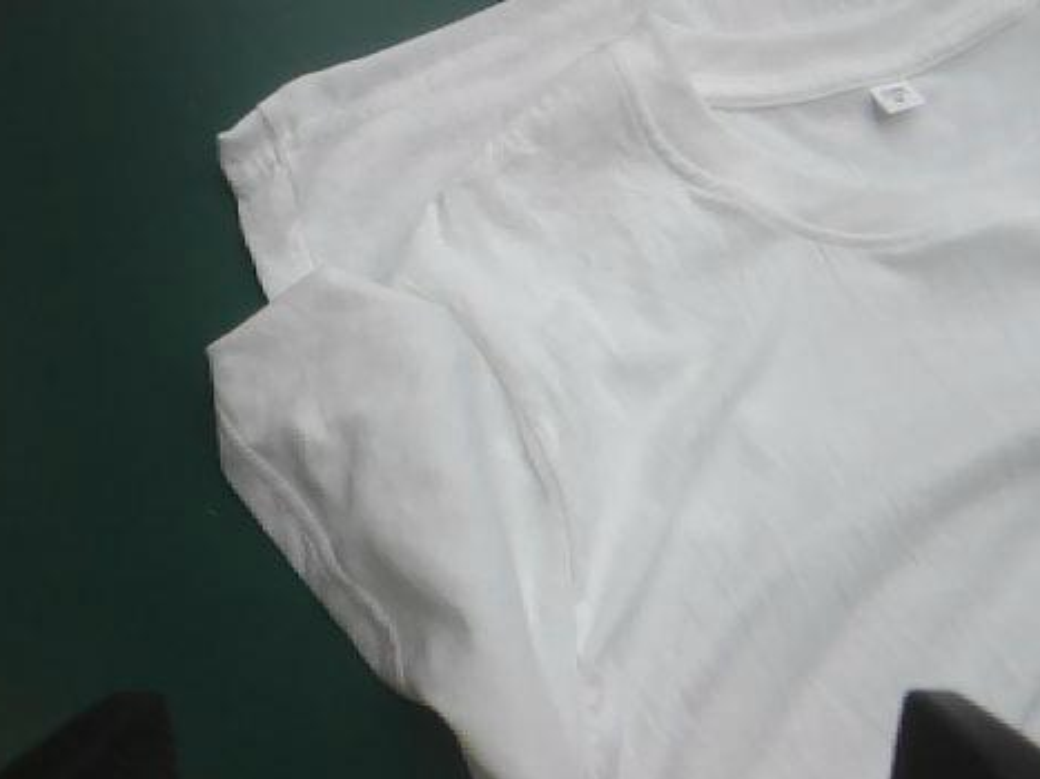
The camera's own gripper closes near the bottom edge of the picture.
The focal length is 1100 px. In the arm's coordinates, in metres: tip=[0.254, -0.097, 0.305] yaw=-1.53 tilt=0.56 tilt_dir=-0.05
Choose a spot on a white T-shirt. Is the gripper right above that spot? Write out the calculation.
White T-shirt: pixel (767, 406)
Spot straight below the gripper: (503, 726)
Error right in the picture ≈ 0.090 m
Error up in the picture ≈ 0.099 m
Picture right, in the arm's axes = (cos(yaw), sin(yaw)) = (cos(-1.53), sin(-1.53)) = (0.041, -0.999)
Picture up, in the arm's axes = (-sin(yaw), cos(yaw)) = (0.999, 0.041)
Move = error right × picture right + error up × picture up = 0.090 × (0.041, -0.999) + 0.099 × (0.999, 0.041) = (0.103, -0.086) m
Goal = tip + move = (0.254, -0.097) + (0.103, -0.086) = (0.357, -0.183) m
Distance to move = √(0.103² + (-0.086)²) = 0.134 m
Lined up (within 0.02 m)? 0.134 ≥ 0.02, so no
